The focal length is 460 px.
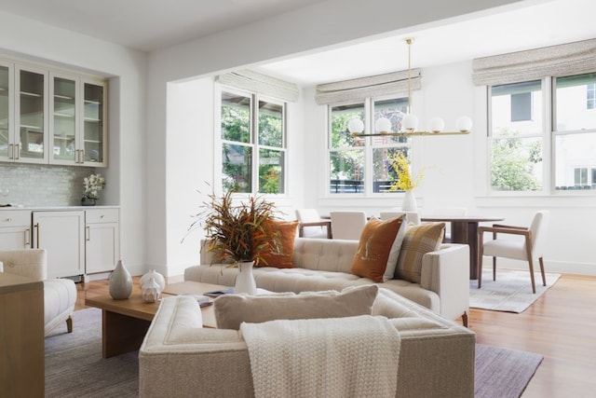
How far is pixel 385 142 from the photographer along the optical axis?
23.8 feet

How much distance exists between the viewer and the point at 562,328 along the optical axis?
3.39 metres

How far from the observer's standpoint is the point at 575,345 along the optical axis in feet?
9.87

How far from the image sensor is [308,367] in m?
1.00

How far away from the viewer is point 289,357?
3.28 feet

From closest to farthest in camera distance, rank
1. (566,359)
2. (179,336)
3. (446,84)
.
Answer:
(179,336) → (566,359) → (446,84)

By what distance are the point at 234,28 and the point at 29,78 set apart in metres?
2.24

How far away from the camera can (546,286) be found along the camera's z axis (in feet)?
16.0

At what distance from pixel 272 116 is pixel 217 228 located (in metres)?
5.32

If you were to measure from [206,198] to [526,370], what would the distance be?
4.45 metres

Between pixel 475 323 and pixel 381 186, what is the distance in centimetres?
393

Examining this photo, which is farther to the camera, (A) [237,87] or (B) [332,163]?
(B) [332,163]

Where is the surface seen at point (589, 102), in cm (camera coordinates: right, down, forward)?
(358, -118, 571)

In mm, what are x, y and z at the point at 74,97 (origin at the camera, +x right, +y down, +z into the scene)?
(-2562, -1166, 5332)

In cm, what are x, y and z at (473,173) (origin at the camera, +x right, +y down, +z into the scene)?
(241, -34, 637)

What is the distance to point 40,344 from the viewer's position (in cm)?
158

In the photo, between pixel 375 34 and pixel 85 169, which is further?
pixel 85 169

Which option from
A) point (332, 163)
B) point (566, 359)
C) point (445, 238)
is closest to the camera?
point (566, 359)

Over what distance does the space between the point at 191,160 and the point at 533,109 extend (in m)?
4.50

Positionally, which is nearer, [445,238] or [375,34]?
[375,34]

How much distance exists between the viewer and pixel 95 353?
2.82m

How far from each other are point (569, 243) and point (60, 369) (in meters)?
5.69

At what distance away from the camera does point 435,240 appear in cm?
305
